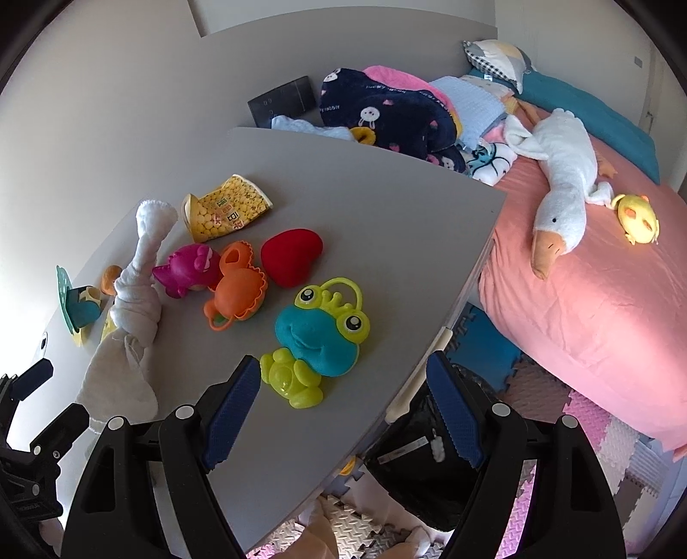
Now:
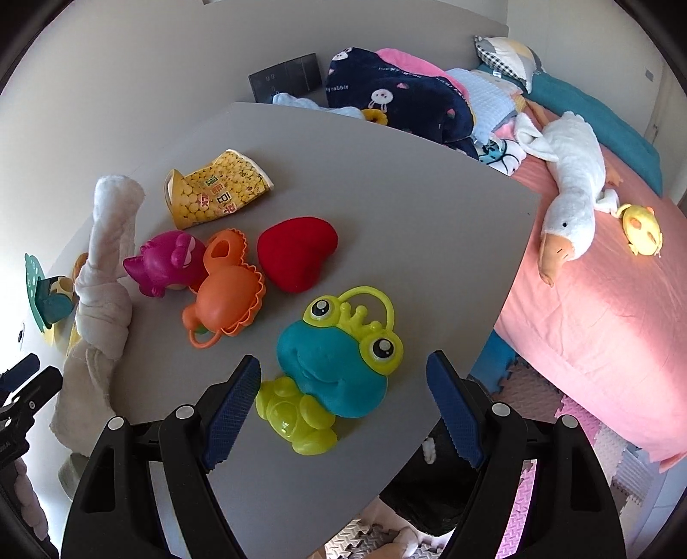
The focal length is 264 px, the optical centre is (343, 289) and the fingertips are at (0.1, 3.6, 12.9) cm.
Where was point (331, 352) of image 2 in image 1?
[315, 326]
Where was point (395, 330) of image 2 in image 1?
[362, 310]
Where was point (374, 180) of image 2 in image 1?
[354, 195]
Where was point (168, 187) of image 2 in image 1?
[186, 209]
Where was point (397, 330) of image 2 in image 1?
[364, 310]
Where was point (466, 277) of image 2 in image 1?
[428, 269]
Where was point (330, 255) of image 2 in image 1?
[317, 258]
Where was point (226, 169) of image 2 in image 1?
[233, 192]
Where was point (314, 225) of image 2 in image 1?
[304, 235]
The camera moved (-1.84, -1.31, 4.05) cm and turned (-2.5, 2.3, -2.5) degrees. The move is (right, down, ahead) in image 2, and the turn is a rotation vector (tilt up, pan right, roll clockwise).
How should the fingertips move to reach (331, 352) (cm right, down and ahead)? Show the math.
In image 1: (315, 326)
Lens distortion: small
With the camera's turn undone = (315, 326) rotated by (2.5, -2.3, 2.5) degrees = (303, 313)
Parallax in y = 313 - 352 = -39 px
Pixels from centre = 313 - 289 = 24 px
Depth = (focal length * move down - pixels from centre * move ahead) / parallax = (264 * (-1.31) - 24 * 4.05) / (-39) = (-345.84 - 97.2) / (-39) = -443.04 / (-39) = 11.4 cm
Right of the camera = (x - centre x) * depth / focal length = (331 - 343) * 11.4 / 264 = -0.5 cm
Down from the camera = (y - centre y) * depth / focal length = (352 - 289) * 11.4 / 264 = 2.7 cm
From the fingertips = (right, down, depth) - fingertips = (-0.5, 2.7, 11.4) - (0.1, 3.6, 12.9) = (-0.6, -0.9, -1.5) cm
Would the fingertips close on that exact spot? maybe
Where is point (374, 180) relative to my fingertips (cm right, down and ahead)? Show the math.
In image 1: (354, 195)
Lens distortion: small
With the camera's turn undone = (354, 195) rotated by (2.5, -2.3, 2.5) degrees = (348, 182)
Parallax in x = 348 - 374 = -26 px
Pixels from centre = 348 - 343 = 5 px
Depth = (focal length * move right - pixels from centre * move ahead) / parallax = (264 * (-1.84) - 5 * 4.05) / (-26) = (-485.76 - 20.25) / (-26) = -506.01 / (-26) = 19.5 cm
Right of the camera ~ 2.4 cm
Down from the camera ~ -8.6 cm
From the fingertips = (right, down, depth) - fingertips = (2.4, -8.6, 19.5) - (0.1, 3.6, 12.9) = (2.3, -12.2, 6.6) cm
Would the fingertips close on that exact spot? no
